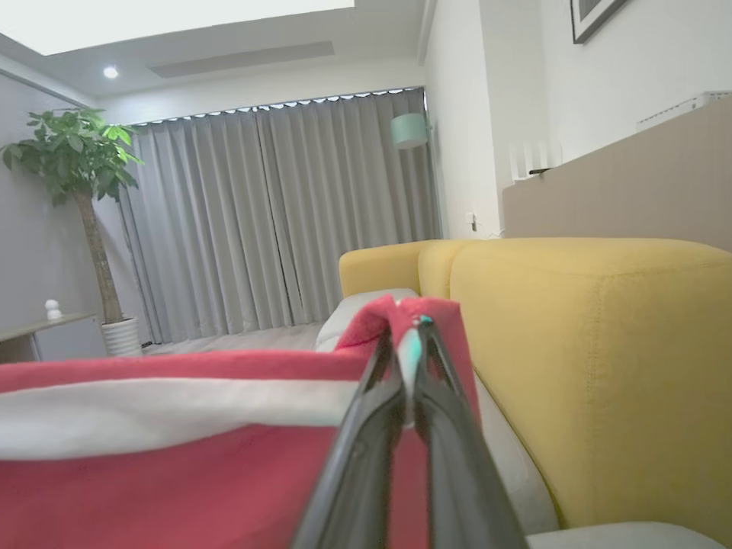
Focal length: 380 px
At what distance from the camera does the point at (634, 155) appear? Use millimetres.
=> ~769 mm
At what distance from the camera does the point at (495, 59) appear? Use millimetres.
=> ~1664 mm
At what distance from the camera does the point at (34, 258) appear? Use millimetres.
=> ~2712 mm
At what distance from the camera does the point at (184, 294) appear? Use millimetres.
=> ~3719 mm
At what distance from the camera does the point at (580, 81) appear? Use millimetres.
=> ~1383 mm
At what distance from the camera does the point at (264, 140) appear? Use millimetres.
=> ~3603 mm
